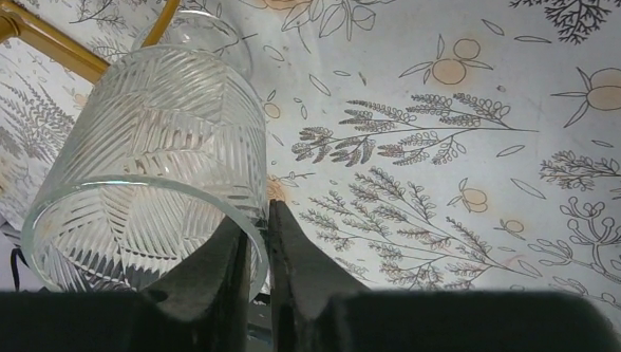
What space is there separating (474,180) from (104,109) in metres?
0.145

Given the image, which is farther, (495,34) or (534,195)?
(534,195)

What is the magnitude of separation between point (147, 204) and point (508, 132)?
0.131 meters

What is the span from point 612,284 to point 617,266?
0.011 meters

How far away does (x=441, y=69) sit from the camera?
16.7 cm

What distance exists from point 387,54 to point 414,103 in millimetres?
23

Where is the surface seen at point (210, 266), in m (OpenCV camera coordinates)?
(-0.020, 0.018, 0.088)

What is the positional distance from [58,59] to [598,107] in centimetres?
21.5

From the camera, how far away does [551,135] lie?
16.5cm

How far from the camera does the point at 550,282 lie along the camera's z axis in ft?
0.701

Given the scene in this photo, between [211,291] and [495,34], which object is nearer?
[211,291]

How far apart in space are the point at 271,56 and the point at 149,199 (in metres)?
0.086

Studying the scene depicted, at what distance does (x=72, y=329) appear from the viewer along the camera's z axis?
0.103 feet

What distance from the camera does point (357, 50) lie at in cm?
17.8

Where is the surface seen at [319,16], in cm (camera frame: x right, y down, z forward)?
(0.3, -6.2, 17.5)

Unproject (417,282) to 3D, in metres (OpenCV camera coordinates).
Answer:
(0.058, 0.058, 0.262)

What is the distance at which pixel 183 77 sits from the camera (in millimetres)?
139

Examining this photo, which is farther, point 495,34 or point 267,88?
point 267,88

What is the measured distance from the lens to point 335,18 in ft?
0.565

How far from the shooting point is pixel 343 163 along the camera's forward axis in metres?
0.225

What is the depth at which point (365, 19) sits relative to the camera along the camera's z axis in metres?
0.167

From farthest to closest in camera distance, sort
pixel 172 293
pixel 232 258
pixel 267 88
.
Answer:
1. pixel 267 88
2. pixel 232 258
3. pixel 172 293

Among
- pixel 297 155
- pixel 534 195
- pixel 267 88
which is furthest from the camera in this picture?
pixel 297 155
